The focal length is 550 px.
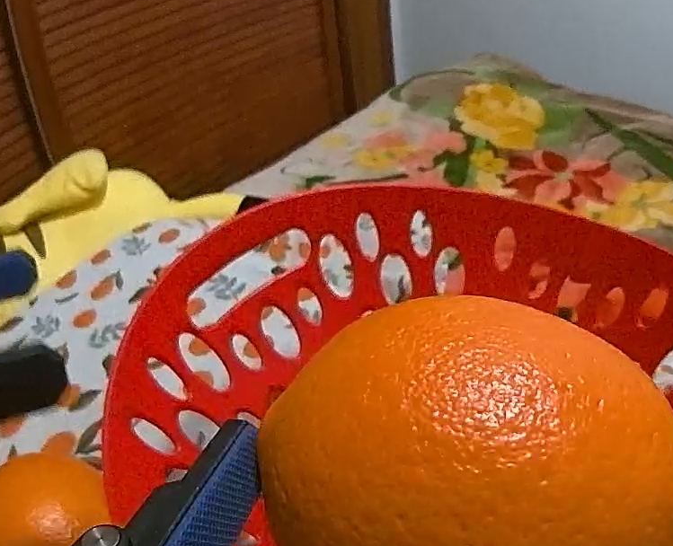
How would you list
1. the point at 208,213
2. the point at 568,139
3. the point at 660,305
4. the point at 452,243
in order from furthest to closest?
the point at 568,139 → the point at 208,213 → the point at 452,243 → the point at 660,305

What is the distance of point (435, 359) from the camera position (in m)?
0.093

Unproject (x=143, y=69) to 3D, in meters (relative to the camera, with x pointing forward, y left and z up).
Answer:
(0.905, 0.361, 0.354)

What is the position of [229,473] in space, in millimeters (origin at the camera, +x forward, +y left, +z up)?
(102, 22, -38)

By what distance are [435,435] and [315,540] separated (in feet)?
0.094

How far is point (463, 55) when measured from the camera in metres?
2.163

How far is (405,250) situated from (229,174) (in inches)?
36.65

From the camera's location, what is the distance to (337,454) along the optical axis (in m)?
0.089

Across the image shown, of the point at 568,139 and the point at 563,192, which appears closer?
the point at 563,192

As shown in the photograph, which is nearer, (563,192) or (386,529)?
(386,529)

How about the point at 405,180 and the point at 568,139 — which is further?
the point at 568,139

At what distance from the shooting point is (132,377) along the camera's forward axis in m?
0.199

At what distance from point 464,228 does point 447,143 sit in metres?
0.858

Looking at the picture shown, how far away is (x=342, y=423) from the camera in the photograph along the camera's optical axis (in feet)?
0.301

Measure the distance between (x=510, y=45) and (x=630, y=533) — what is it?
7.304 ft

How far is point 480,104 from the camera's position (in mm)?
1154

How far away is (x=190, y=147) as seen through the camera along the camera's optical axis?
3.432 feet

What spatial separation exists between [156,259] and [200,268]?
223 mm

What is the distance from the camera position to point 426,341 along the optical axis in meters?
0.098

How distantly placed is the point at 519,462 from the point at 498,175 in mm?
995

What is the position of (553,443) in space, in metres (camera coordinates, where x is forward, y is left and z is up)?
(0.077, -0.032, -0.026)

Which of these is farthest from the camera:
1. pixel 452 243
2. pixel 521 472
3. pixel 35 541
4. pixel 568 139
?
pixel 568 139

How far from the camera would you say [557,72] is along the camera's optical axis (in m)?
1.921
